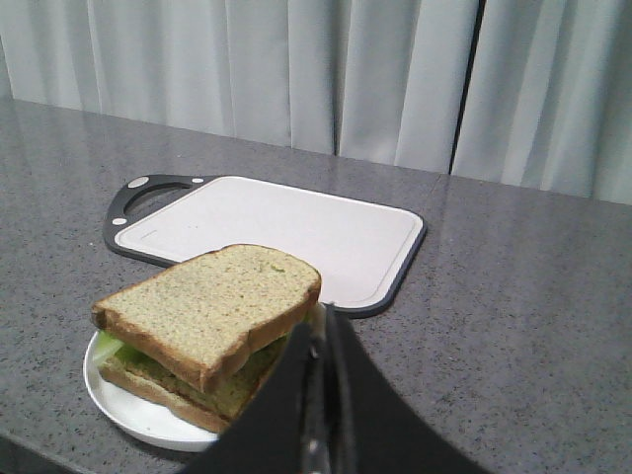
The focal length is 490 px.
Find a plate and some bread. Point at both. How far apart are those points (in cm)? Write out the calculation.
Plate: pixel (145, 420), depth ~ 31.7 cm
Bread: pixel (213, 308), depth ~ 33.0 cm
Difference in the image plane ~ 8.1 cm
Depth difference = 33.0 - 31.7 = 1.3 cm
Distance = sqrt(difference in the image plane**2 + depth difference**2) = sqrt(8.1**2 + 1.3**2) = 8.2 cm
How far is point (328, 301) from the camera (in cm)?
43.9
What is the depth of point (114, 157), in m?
0.78
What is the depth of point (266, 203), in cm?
62.8
